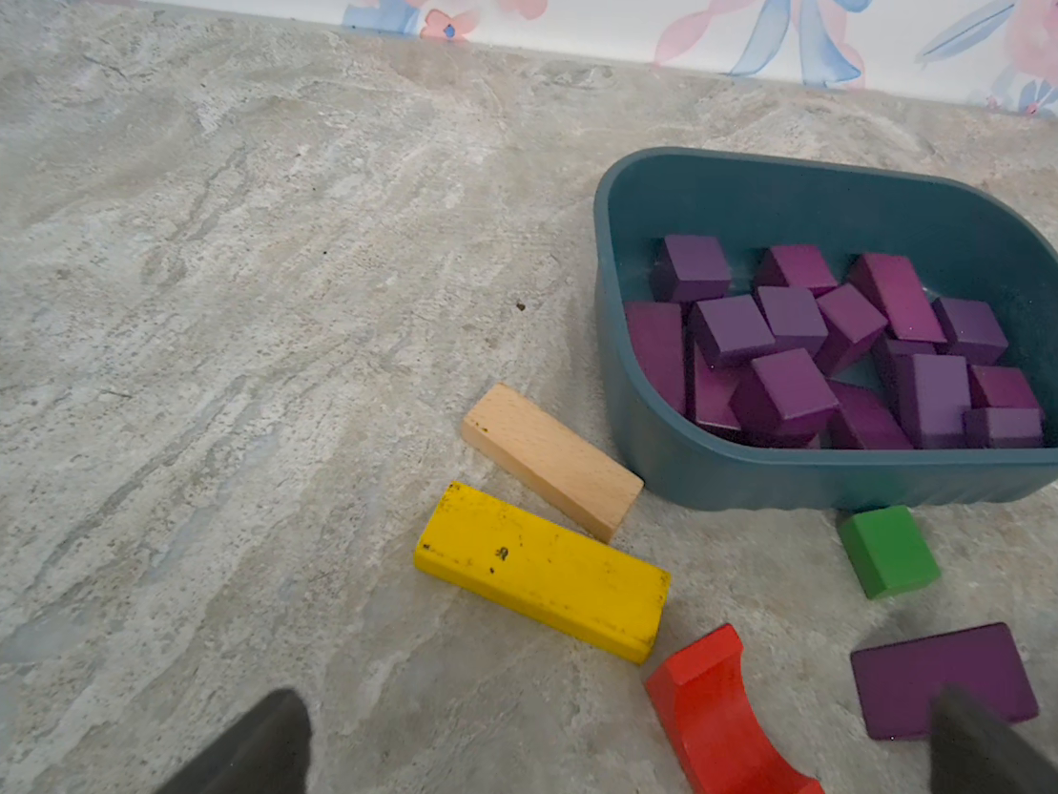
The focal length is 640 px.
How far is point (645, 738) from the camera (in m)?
0.219
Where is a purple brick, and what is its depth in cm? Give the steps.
Pixel: (904, 674)
Endpoints: (860, 702), (1024, 668)
Apparent size = sqrt((1024 - 860)**2 + (702 - 668)**2) = 167 px
Physical size ~ 5.6 cm
Distance = focal length * physical size / apparent size = 640 * 5.6 / 167 = 21.5 cm
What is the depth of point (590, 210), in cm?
37.2
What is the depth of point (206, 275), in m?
0.290
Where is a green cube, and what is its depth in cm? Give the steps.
Pixel: (885, 546)
Endpoints: (852, 567), (921, 536)
Apparent size = sqrt((921 - 852)**2 + (567 - 536)**2) = 76 px
Physical size ~ 3.2 cm
Distance = focal length * physical size / apparent size = 640 * 3.2 / 76 = 26.9 cm
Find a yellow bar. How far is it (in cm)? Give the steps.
Pixel: (504, 554)
Endpoints: (429, 522), (658, 620)
Apparent size = sqrt((658 - 429)**2 + (620 - 522)**2) = 249 px
Physical size ~ 8.8 cm
Distance = focal length * physical size / apparent size = 640 * 8.8 / 249 = 22.6 cm
